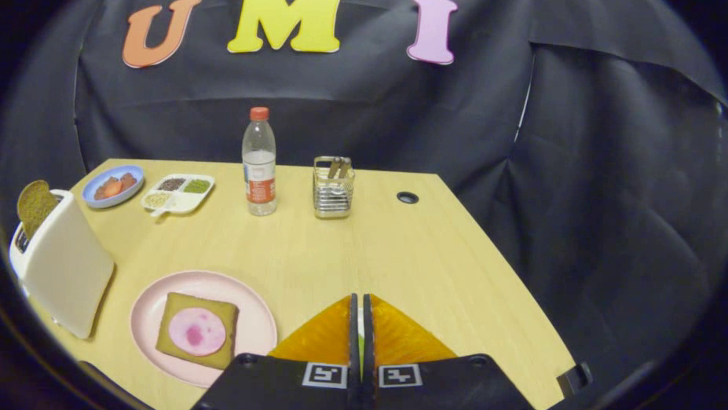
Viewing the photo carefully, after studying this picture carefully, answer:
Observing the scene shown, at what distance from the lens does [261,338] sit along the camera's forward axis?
251 millimetres

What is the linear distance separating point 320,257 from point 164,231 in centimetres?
32.4

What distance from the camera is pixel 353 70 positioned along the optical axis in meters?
0.678

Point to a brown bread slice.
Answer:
(35, 206)

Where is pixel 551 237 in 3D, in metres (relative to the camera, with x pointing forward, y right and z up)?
(0.657, 0.614, -0.138)

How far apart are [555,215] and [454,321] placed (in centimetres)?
60.9

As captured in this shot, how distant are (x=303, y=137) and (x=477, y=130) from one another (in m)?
0.626

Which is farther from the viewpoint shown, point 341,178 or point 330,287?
point 341,178

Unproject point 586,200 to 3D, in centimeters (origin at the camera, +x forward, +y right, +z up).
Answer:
(52.6, 65.2, -0.3)

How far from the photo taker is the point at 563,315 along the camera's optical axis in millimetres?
556

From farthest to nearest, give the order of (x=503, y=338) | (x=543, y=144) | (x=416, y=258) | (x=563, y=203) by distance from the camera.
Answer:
(x=543, y=144)
(x=563, y=203)
(x=416, y=258)
(x=503, y=338)

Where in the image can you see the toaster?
[64,272]

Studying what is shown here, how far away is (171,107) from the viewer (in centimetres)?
59.0

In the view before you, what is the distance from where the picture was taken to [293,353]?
8.5 cm

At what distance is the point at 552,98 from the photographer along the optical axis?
23.57 inches

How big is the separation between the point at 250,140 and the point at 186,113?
49.4 centimetres

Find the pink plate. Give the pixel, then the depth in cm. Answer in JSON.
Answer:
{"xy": [258, 338], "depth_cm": 25.0}

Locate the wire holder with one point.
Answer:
(333, 188)

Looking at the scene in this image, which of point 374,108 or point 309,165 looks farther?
point 309,165

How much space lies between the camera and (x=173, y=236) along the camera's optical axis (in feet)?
1.235

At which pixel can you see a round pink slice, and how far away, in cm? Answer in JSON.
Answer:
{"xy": [197, 331], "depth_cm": 21.9}

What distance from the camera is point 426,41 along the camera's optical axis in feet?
2.078
